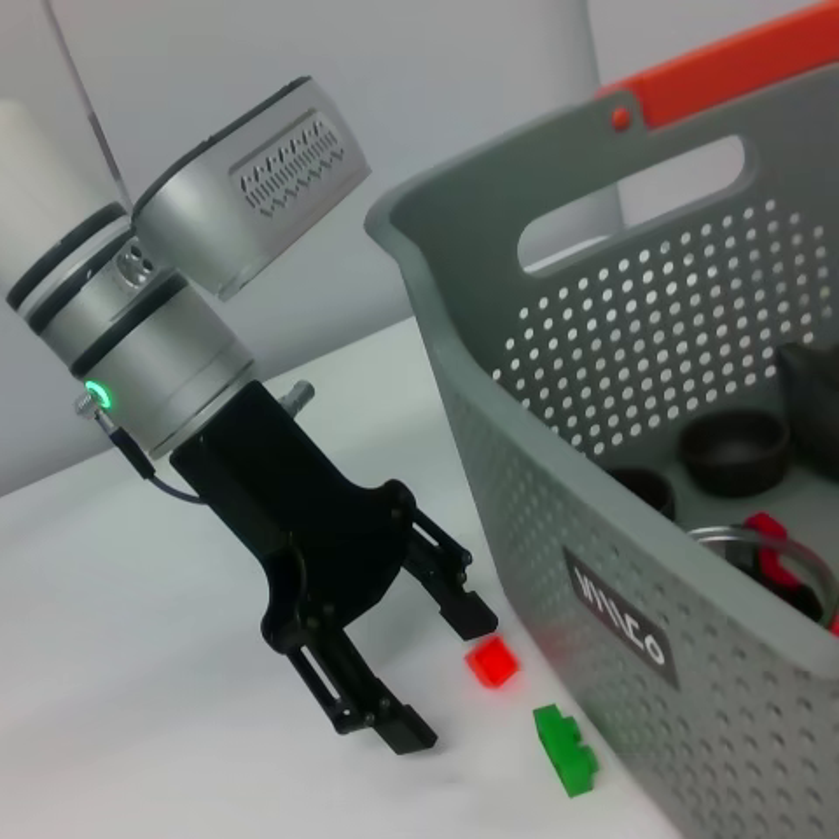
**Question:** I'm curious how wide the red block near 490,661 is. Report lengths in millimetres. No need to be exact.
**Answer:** Approximately 18 millimetres

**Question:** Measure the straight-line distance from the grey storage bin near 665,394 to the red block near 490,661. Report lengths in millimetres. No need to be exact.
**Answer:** Approximately 155 millimetres

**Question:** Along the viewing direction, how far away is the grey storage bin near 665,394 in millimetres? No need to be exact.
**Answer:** Approximately 498 millimetres

